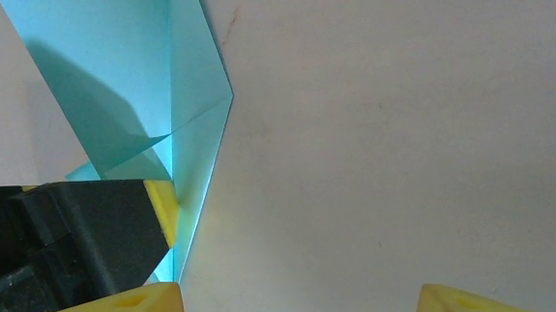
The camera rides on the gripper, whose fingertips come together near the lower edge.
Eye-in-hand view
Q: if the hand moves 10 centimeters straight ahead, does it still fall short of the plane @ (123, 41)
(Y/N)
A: Y.
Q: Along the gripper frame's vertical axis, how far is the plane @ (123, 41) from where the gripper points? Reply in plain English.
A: In the end effector's frame, the vertical correction needed to align with the plane @ (123, 41) is 4.0 centimeters up.
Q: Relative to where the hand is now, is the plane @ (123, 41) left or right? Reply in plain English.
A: Relative to the end effector, the plane @ (123, 41) falls on the left.
